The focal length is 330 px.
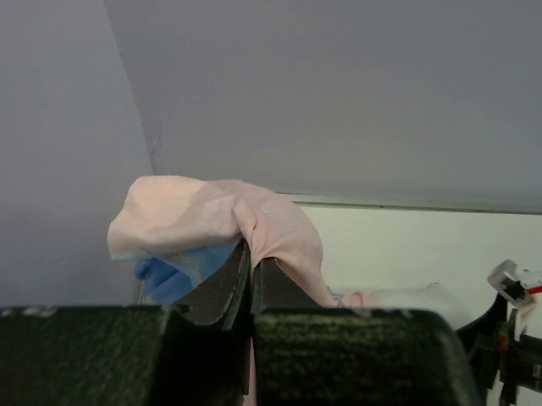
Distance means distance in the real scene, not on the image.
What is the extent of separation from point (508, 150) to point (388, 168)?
0.768ft

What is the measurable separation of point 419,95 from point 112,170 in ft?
1.628

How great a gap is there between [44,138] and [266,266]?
30.4cm

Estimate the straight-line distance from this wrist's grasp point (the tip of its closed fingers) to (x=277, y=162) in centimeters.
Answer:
53.5

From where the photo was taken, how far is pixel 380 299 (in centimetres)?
57.8

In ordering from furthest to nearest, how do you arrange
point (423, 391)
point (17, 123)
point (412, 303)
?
point (412, 303) → point (17, 123) → point (423, 391)

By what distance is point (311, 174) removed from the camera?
0.709 metres

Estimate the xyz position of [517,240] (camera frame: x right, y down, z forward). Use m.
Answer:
(0.571, 0.089, 0.757)

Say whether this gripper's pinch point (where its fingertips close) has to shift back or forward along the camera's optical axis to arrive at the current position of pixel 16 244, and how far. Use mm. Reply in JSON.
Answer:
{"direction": "forward", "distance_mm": 126}

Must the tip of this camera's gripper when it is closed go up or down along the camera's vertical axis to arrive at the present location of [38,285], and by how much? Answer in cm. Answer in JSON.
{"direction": "down", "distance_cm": 6.2}

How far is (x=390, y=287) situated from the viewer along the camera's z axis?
26.07 inches

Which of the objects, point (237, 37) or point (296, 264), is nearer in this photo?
point (296, 264)

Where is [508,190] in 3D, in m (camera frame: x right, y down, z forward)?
(0.553, -0.028, 0.764)

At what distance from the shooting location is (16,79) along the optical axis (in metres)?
0.264

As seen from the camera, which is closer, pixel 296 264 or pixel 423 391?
pixel 423 391

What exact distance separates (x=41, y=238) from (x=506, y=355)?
1.653ft

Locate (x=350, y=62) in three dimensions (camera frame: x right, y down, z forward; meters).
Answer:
(0.118, -0.211, 0.494)

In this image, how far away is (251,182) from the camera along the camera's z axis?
725mm

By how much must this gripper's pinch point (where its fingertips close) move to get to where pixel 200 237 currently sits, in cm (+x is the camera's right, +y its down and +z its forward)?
(-2.5, -0.3, -0.9)

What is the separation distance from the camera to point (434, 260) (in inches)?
27.80

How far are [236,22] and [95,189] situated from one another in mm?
290

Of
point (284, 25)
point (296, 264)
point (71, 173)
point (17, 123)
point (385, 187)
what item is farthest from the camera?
point (385, 187)

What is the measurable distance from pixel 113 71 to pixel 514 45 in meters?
0.573

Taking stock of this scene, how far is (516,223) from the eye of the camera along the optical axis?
78.7 cm

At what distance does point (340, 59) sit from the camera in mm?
490

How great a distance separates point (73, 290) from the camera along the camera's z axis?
0.377 metres

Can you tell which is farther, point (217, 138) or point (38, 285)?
point (217, 138)
